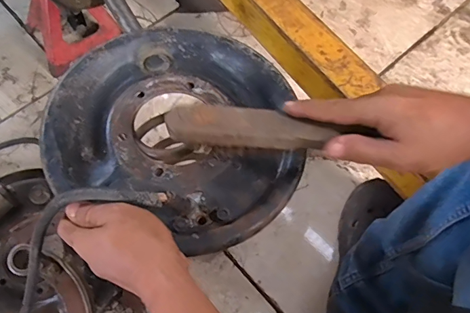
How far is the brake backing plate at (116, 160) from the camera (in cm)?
45.1
